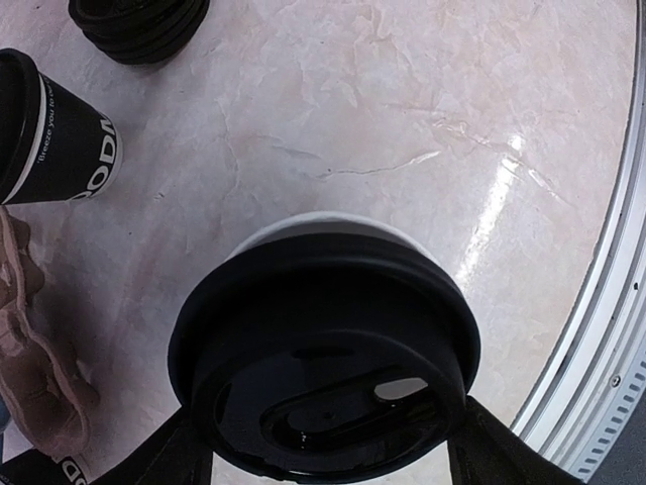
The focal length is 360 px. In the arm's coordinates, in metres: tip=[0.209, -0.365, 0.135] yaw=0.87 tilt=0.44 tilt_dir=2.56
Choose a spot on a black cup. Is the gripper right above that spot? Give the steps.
Black cup: at (62, 149)
Going straight down, the gripper lands at: (328, 419)
Error right in the picture ~ -0.144 m
Error up in the picture ~ 0.104 m
Picture right, in the arm's axes = (cos(yaw), sin(yaw)) = (cos(0.87), sin(0.87)) = (0.645, 0.764)
Picture up, in the arm's axes = (-sin(yaw), cos(yaw)) = (-0.764, 0.645)
Move = error right * picture right + error up * picture up = -0.144 * (0.645, 0.764) + 0.104 * (-0.764, 0.645) = (-0.172, -0.043) m
Goal = tip + move = (0.209, -0.365) + (-0.172, -0.043) = (0.037, -0.408) m
Length of the move = sqrt((-0.172)**2 + (-0.043)**2) = 0.177 m
Lined up (within 0.02 m)? 0.177 >= 0.02, so no
